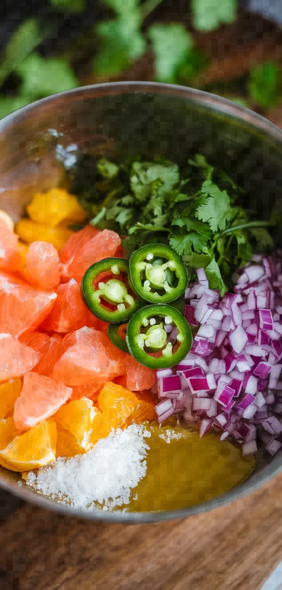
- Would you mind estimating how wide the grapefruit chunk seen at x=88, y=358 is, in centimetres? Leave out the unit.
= 3.0
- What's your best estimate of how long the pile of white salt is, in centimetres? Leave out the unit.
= 4.6
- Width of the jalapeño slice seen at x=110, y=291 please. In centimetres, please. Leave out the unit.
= 2.9
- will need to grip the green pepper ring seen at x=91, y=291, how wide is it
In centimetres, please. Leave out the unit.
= 2.8
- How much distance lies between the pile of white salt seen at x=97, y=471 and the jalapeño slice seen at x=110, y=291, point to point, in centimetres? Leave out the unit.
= 7.7
